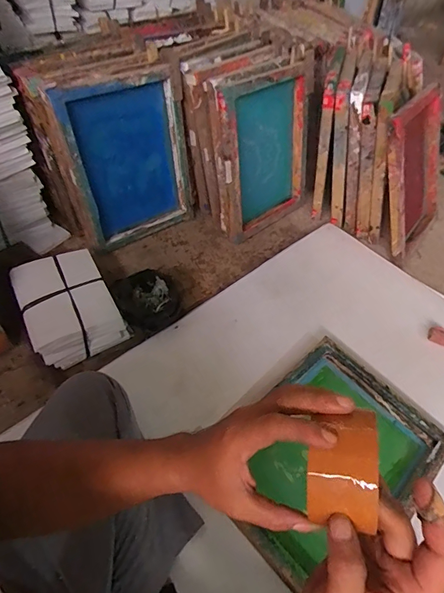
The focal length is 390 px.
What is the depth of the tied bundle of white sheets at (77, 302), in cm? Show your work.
Edge pixels: (42, 257), (91, 357)
Actual size: about 28.7 cm
Size in the image = sqrt((91 - 42)^2 + (357 - 257)^2) = 111 px
Depth = focal length * actual size / size in the image = 390 * 28.7 / 111 = 100.8 cm
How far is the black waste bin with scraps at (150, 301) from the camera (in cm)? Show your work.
Edge pixels: (136, 272), (160, 330)
Actual size: about 16.8 cm
Size in the image = sqrt((160 - 136)^2 + (330 - 272)^2) = 63 px
Depth = focal length * actual size / size in the image = 390 * 16.8 / 63 = 104.0 cm
